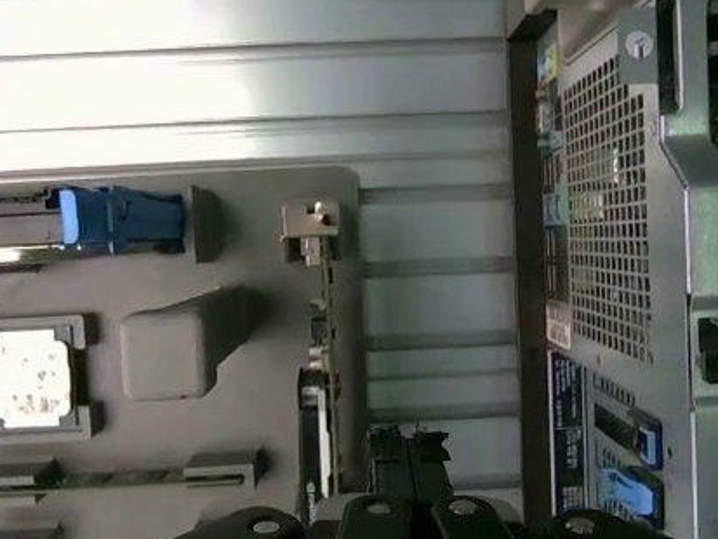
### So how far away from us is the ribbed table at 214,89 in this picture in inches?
14.5 in

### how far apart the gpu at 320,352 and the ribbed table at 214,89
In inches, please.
6.4 in

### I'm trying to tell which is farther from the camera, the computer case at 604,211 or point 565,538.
the computer case at 604,211

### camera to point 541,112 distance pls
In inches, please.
13.4 in

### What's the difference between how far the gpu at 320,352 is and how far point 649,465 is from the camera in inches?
2.5 in

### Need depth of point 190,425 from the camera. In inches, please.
14.6 in

